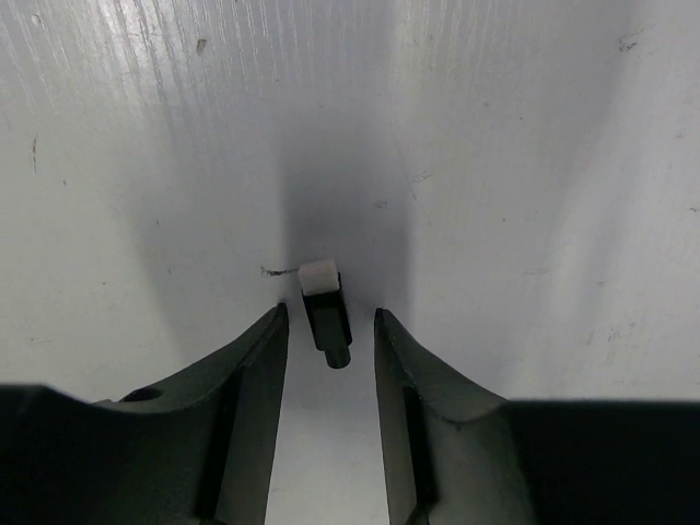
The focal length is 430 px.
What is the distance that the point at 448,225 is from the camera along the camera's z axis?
0.14 meters

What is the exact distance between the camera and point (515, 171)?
0.431 feet

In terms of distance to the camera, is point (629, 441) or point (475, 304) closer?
point (629, 441)

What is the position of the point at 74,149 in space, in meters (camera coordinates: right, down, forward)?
(-0.076, -0.032, 0.118)

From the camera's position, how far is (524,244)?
0.473ft

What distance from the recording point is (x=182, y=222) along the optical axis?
13.1cm

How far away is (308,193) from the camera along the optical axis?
5.11 inches

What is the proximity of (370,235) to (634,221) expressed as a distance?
9.0cm

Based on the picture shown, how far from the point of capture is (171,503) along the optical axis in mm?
60

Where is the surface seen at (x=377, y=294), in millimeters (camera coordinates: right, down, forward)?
(10, 10, 150)

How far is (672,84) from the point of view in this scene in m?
0.12

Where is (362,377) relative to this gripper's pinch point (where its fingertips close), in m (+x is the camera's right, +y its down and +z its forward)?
(0.011, 0.026, 0.018)

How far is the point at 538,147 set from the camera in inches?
5.05

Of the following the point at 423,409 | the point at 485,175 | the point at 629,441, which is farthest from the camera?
the point at 485,175

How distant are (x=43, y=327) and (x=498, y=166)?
160 millimetres

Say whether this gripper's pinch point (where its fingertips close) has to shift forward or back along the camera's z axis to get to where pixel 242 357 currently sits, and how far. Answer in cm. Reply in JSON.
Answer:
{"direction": "back", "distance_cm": 5.4}

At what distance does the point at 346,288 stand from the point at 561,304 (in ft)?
0.27

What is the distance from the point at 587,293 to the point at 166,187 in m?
0.15

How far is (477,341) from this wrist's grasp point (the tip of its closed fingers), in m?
0.06

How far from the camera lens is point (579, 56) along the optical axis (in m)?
0.12

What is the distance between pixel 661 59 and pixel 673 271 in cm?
7.7

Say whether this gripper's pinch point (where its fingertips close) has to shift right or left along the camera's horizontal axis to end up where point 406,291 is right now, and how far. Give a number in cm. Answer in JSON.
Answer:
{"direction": "right", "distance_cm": 2.6}

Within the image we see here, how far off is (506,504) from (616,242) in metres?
0.14

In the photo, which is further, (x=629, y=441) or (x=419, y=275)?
(x=419, y=275)

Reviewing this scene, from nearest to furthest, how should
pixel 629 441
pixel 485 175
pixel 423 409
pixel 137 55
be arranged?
pixel 629 441
pixel 423 409
pixel 137 55
pixel 485 175

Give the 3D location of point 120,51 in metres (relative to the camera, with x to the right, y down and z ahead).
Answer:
(-0.058, -0.054, 0.108)

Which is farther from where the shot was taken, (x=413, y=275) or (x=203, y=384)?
(x=413, y=275)
